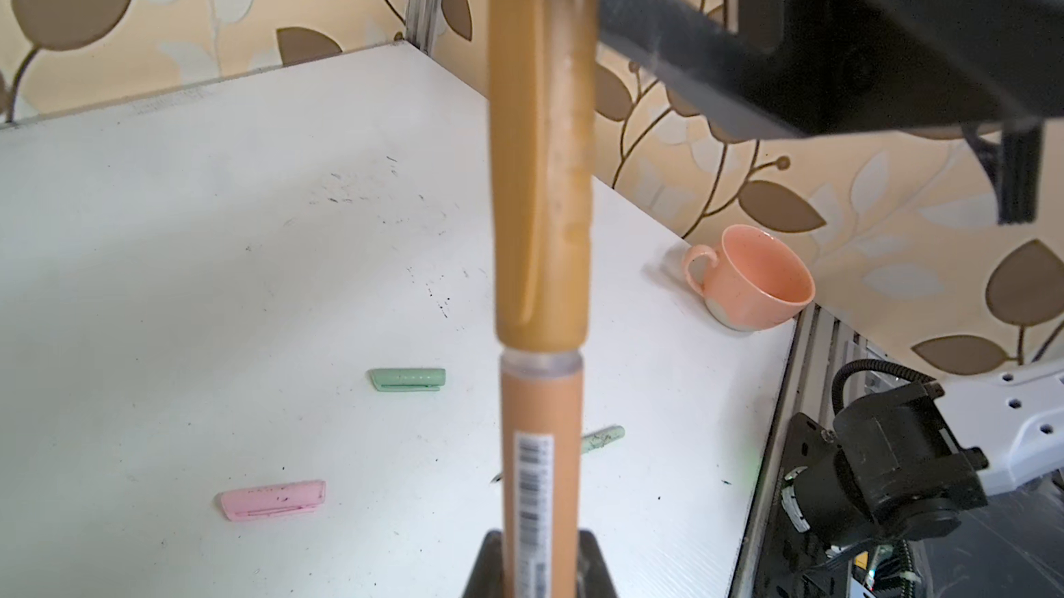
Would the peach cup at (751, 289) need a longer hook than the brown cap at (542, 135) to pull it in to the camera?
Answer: Yes.
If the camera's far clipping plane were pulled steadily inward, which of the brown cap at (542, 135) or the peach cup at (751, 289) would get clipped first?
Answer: The peach cup.
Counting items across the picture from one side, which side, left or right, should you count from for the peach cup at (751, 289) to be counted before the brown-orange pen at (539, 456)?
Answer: Right.
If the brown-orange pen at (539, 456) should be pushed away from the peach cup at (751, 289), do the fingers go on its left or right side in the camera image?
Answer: Right.
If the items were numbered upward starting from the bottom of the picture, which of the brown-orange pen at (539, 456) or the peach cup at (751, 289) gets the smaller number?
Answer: The brown-orange pen.
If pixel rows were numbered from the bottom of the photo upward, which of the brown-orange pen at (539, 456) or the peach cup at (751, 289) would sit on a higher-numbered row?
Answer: The peach cup.
